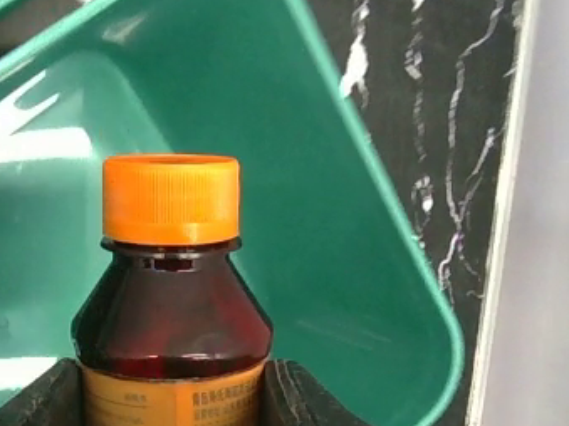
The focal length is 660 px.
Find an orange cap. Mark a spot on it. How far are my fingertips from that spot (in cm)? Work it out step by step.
Where the fingertips would meet: at (175, 371), depth ~ 14.9 cm
Orange cap: at (163, 198), depth ~ 12.1 cm
Ahead = object depth - fingertip depth = 12.1 - 14.9 = -2.8 cm
Right of the fingertips ~ -0.1 cm
Down from the fingertips ~ -3.5 cm
Total distance = sqrt(ahead**2 + right**2 + down**2) = sqrt((-2.8)**2 + (-0.1)**2 + (-3.5)**2) = 4.5 cm
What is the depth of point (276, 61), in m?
0.187
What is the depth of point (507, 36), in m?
0.362
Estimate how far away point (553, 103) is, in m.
0.393
